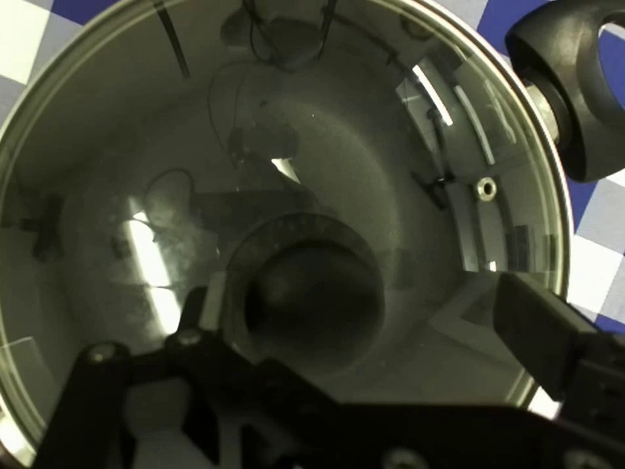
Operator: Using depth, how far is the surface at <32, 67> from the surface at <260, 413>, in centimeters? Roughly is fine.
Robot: 26cm.
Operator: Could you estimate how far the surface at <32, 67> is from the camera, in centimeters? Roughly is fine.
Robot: 26cm.
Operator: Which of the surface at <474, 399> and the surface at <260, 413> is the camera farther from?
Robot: The surface at <474, 399>.
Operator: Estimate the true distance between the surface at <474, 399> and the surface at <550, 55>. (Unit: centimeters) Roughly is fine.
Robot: 15cm.
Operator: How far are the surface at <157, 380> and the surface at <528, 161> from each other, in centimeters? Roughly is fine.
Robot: 18cm.
